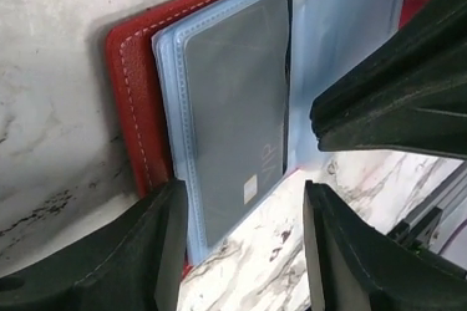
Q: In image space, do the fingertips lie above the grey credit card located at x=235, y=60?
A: no
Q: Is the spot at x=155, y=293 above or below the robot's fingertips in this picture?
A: below
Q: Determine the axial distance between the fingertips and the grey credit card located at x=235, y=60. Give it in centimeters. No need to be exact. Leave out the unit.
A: 3
